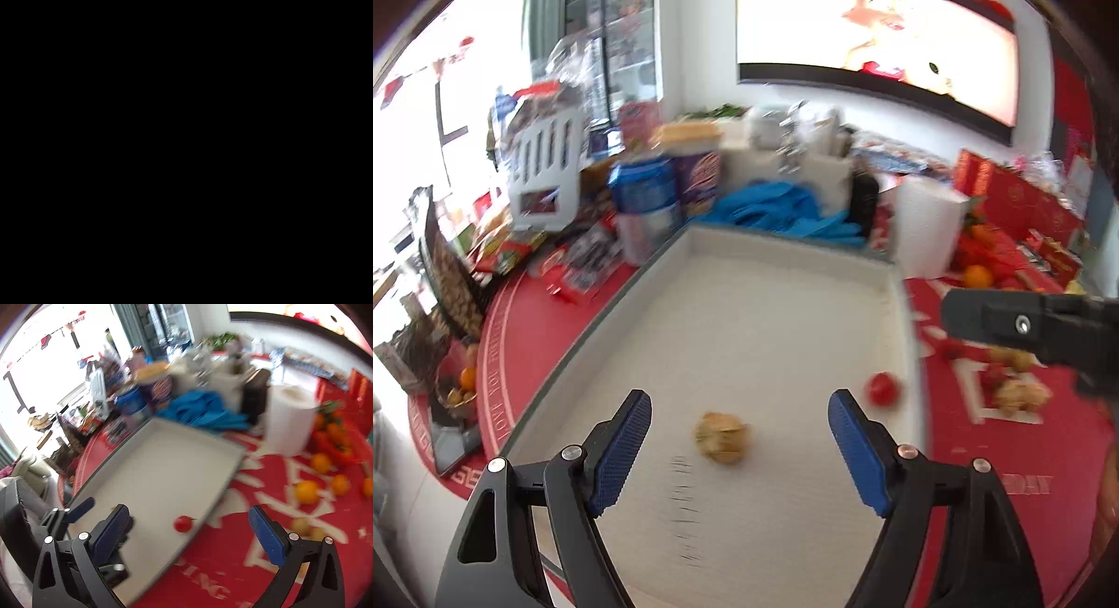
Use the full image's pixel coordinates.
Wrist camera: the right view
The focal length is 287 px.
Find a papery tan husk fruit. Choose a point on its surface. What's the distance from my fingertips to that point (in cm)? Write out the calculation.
Where the fingertips would meet: at (738, 393), depth ≈ 13.1 cm
Papery tan husk fruit: at (722, 437), depth ≈ 13.2 cm
Forward = object depth - fingertip depth = 13.2 - 13.1 = 0.1 cm
Right of the fingertips ≈ -0.8 cm
Down from the fingertips ≈ 2.3 cm
Total distance = sqrt(forward^2 + right^2 + down^2) = sqrt(0.1^2 + (-0.8)^2 + 2.3^2) = 2.4 cm
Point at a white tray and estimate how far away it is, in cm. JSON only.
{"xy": [769, 300], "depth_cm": 24.1}
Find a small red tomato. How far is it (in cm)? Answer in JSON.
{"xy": [884, 388], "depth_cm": 15.1}
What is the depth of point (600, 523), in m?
0.111
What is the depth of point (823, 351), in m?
0.202
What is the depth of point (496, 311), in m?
0.239
